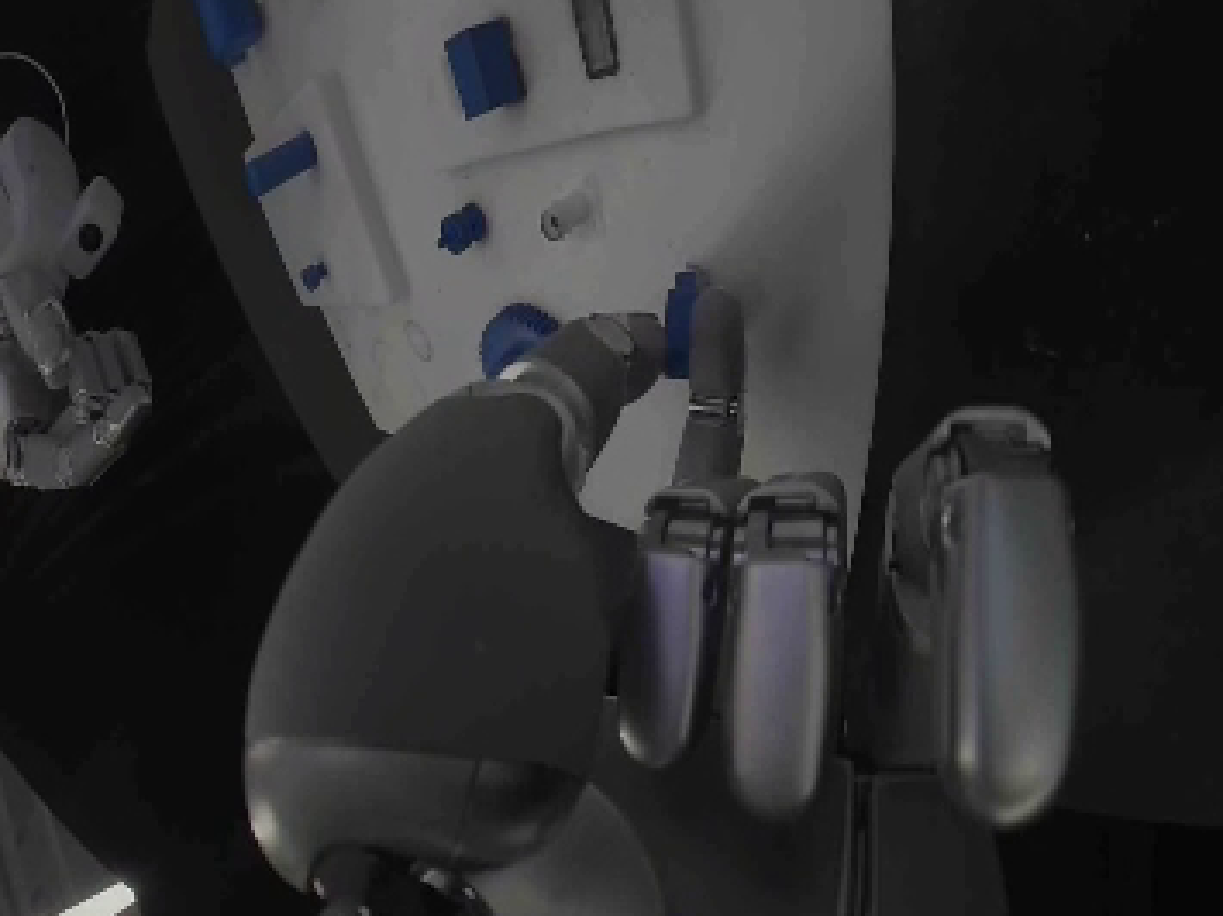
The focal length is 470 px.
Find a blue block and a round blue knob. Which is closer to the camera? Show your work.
Blue block: pixel (487, 77), depth: about 12.3 cm
Round blue knob: pixel (515, 328), depth: about 19.6 cm
Comparison: 12.3 < 19.6
Closer: blue block
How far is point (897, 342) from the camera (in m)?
0.129
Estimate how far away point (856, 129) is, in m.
0.101
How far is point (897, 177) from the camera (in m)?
0.105
